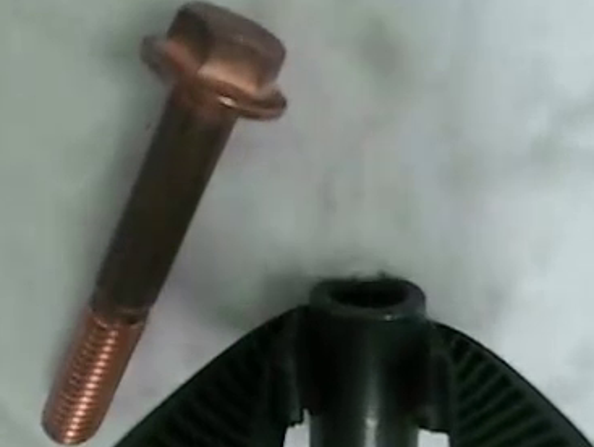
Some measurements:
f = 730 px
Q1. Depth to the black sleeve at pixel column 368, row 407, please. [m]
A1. 0.122 m

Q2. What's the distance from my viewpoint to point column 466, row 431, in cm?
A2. 9.8 cm

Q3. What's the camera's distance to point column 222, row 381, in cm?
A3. 11.3 cm

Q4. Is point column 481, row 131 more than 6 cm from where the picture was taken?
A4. Yes

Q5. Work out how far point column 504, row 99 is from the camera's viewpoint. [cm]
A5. 11.7 cm

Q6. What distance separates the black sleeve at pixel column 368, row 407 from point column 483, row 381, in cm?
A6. 2.3 cm

